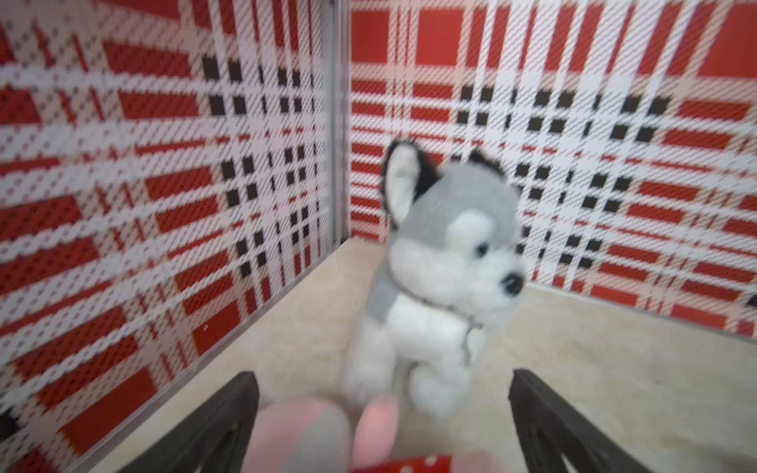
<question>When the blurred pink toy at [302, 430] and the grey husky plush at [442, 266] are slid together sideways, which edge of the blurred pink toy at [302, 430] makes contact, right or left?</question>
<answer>right</answer>
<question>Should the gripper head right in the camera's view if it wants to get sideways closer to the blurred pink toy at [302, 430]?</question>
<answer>no</answer>
